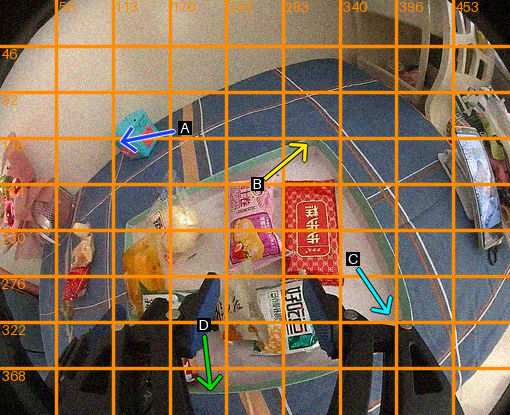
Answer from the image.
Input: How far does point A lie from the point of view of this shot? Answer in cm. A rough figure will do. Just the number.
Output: 30
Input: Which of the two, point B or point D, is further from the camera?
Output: point B
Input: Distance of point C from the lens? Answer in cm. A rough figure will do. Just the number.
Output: 15
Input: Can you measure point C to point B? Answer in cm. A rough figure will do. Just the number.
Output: 21
